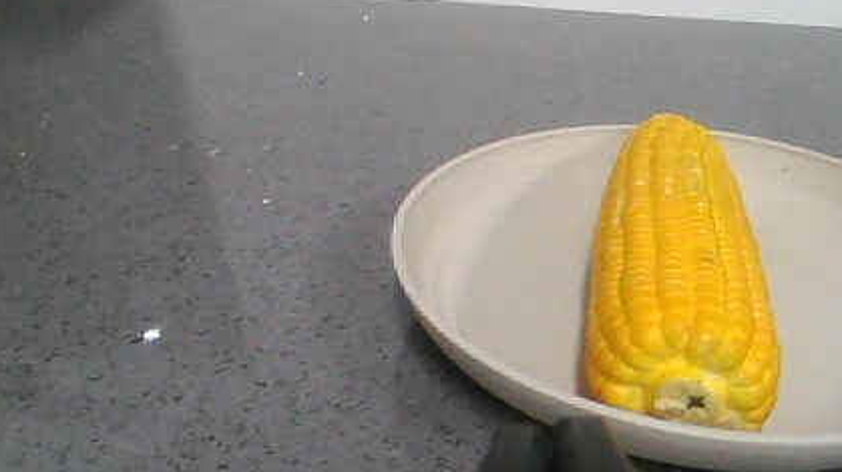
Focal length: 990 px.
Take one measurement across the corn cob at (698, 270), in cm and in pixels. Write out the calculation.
Actual size: about 4.7 cm
Edges: (594, 260), (764, 277)
Size in the image = sqrt((764 - 594)^2 + (277 - 260)^2) = 171 px
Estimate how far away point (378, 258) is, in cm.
35.0
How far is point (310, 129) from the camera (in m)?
0.448
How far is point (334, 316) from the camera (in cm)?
31.6
